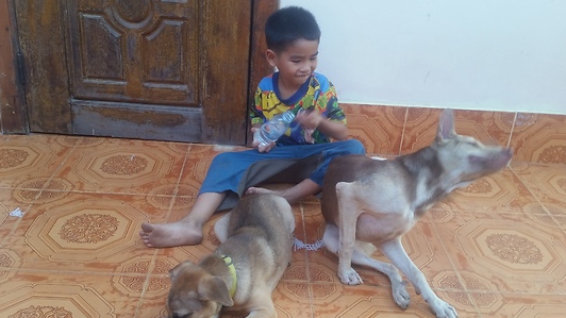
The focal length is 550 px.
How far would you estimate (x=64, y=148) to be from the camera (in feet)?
11.8

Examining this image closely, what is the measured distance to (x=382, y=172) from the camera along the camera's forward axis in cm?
239

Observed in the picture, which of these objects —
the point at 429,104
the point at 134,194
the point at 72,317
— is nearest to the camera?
the point at 72,317

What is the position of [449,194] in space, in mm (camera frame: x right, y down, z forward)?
(708, 150, 2353)

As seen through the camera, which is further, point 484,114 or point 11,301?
point 484,114

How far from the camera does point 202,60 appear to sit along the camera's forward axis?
11.7 feet

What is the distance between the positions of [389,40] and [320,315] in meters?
1.93

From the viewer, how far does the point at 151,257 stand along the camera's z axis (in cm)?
256

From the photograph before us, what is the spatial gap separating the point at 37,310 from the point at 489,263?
206 cm

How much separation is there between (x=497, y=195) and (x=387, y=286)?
1264 millimetres

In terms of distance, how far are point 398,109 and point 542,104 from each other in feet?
3.16

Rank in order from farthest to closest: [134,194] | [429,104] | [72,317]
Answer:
1. [429,104]
2. [134,194]
3. [72,317]

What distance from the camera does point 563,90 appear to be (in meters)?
3.66

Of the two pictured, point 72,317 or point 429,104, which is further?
point 429,104

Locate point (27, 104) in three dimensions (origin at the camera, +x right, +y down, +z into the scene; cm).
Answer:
(-173, -37, 370)

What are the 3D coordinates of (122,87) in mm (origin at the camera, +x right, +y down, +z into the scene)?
(-1072, -477, 3675)

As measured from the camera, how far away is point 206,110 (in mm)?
3707

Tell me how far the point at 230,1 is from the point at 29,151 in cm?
160

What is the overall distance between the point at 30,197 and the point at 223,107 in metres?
1.33

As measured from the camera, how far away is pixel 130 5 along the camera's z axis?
3435mm

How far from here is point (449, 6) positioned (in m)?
3.43

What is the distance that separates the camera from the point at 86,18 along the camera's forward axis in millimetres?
3484

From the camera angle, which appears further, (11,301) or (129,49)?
(129,49)
